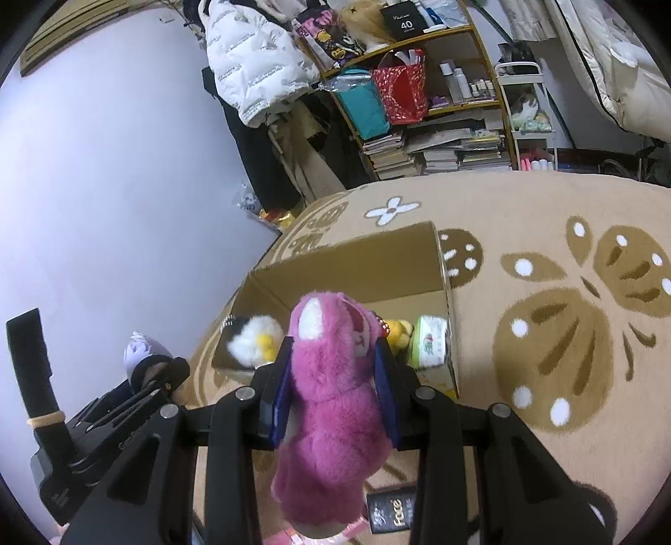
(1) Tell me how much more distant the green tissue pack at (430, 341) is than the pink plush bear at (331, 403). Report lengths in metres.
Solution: 0.107m
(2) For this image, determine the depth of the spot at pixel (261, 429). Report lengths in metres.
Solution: 0.064m
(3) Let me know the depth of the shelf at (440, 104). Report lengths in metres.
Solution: 0.838m
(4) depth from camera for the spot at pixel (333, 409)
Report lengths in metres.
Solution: 0.083m
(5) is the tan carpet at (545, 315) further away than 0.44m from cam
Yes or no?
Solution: No
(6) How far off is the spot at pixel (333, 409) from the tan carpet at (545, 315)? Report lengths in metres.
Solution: 0.263m
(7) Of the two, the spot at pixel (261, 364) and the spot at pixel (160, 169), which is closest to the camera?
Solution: The spot at pixel (261, 364)
